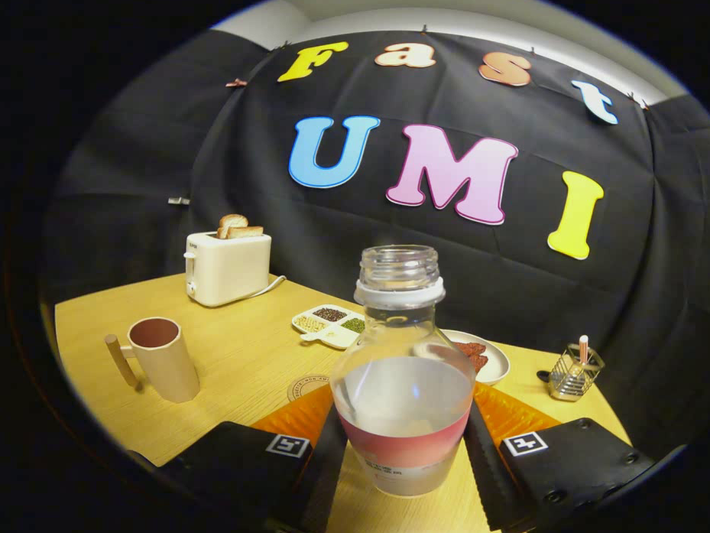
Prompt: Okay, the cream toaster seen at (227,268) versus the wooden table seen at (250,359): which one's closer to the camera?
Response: The wooden table is closer.

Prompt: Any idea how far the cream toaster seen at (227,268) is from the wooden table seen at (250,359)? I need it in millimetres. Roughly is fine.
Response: Approximately 251 mm.

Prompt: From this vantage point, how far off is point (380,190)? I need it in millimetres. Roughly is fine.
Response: 694 mm, roughly.

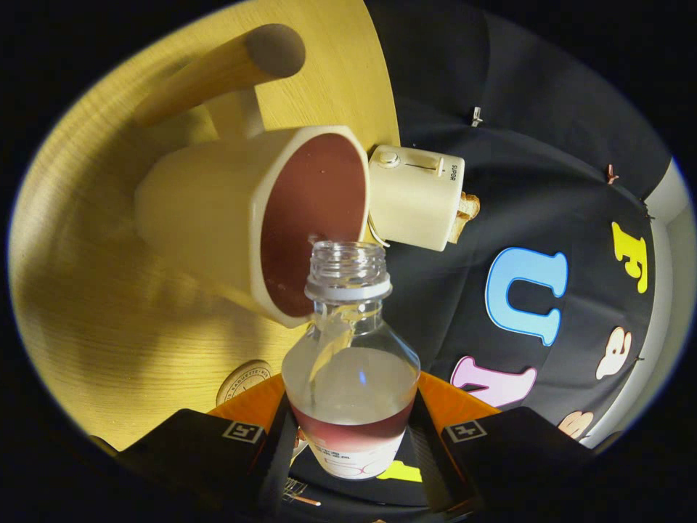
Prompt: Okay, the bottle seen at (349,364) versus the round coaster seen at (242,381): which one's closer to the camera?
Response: The bottle is closer.

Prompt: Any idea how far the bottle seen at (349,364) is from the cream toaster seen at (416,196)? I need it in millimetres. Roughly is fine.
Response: Approximately 305 mm.

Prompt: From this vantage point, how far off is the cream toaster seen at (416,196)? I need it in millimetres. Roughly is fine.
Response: 327 mm, roughly.

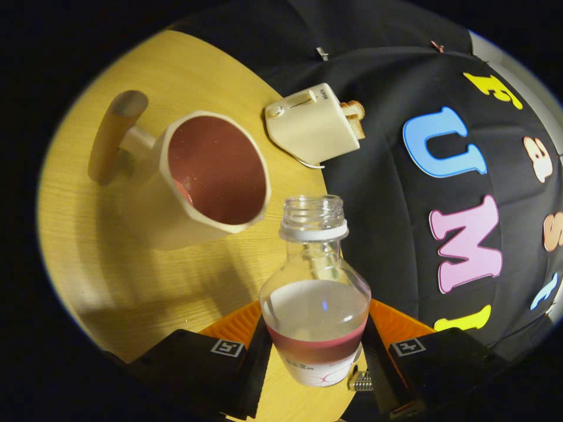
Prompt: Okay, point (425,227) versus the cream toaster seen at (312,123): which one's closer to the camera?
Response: The cream toaster seen at (312,123) is closer.

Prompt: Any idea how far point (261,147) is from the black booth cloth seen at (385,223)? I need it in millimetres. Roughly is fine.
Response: Approximately 478 mm.

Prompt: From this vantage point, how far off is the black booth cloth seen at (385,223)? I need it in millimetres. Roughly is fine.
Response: 569 mm, roughly.

